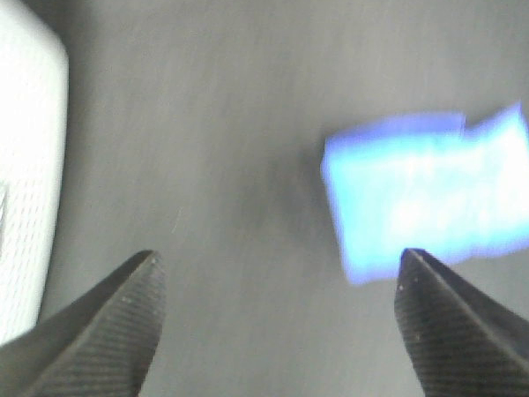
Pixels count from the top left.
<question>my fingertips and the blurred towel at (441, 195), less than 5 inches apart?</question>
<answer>No.</answer>
